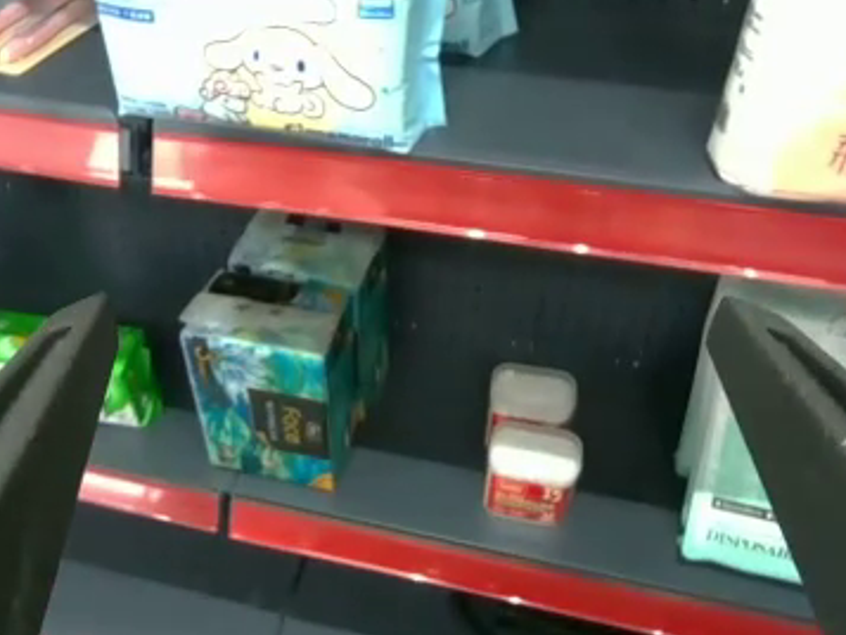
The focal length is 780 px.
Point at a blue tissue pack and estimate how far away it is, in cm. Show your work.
Position in the image: (273, 29)
Endpoints: (100, 22), (436, 49)
Apparent size = sqrt((436 - 100)^2 + (49 - 22)^2) = 337 px
Real size ≈ 20.3 cm
Distance = focal length * real size / apparent size = 780 * 20.3 / 337 = 47.0 cm
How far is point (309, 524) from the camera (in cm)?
74.8
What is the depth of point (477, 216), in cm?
47.0
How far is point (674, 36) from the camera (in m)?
0.604
